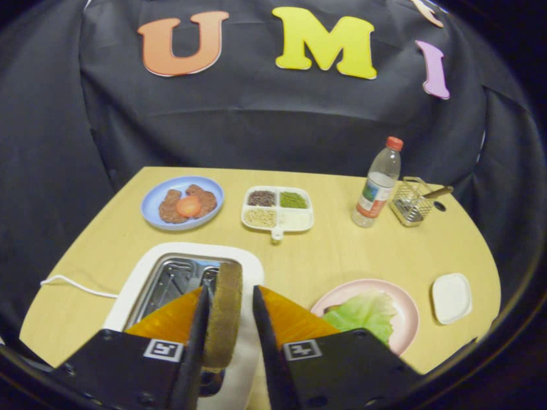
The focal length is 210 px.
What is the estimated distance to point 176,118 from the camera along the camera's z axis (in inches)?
23.38

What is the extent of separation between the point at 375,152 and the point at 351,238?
495 mm

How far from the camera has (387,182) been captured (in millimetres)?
386

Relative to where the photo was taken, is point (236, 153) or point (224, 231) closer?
point (224, 231)

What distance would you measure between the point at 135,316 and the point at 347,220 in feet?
1.573

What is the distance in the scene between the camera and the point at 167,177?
1.963ft

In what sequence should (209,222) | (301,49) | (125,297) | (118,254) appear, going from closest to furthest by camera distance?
(125,297), (118,254), (209,222), (301,49)

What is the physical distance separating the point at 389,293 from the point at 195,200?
45.9cm

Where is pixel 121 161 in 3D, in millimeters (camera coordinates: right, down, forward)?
(-588, -193, 651)

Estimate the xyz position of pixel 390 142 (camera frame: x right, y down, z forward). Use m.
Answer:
(0.234, -0.132, 0.346)

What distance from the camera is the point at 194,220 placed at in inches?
16.81

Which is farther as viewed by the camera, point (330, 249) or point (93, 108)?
point (93, 108)

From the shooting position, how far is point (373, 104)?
24.13 inches

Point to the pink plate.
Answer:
(406, 304)

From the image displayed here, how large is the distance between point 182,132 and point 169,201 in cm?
33.5

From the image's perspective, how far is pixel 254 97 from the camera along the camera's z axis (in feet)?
1.940

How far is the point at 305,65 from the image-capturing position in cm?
52.9

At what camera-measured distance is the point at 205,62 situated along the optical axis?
1.605ft
